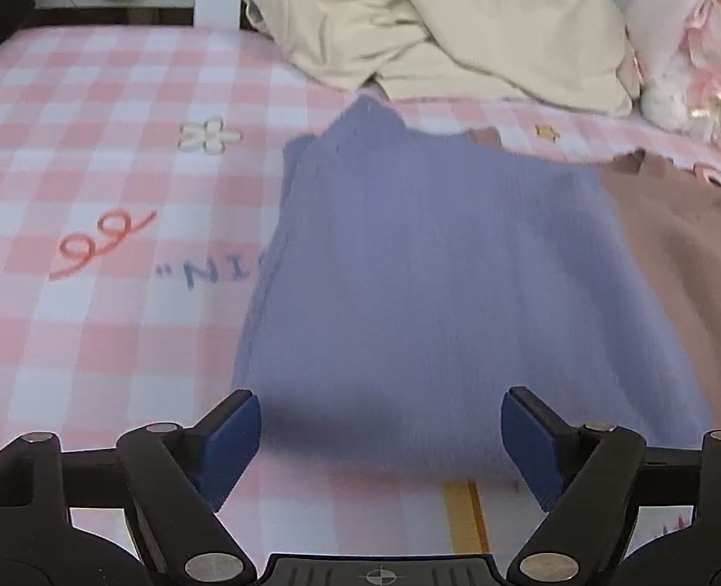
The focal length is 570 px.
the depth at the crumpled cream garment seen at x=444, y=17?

About 404 millimeters

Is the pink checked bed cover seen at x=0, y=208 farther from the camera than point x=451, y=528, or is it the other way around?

The pink checked bed cover seen at x=0, y=208

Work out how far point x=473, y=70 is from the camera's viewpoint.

About 418 millimeters

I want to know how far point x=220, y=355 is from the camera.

About 236 millimeters

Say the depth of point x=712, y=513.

About 65 millimeters

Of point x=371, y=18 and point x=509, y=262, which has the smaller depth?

Point x=509, y=262

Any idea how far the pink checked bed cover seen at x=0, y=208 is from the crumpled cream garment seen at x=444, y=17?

About 341 millimeters

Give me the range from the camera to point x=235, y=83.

About 379 millimeters

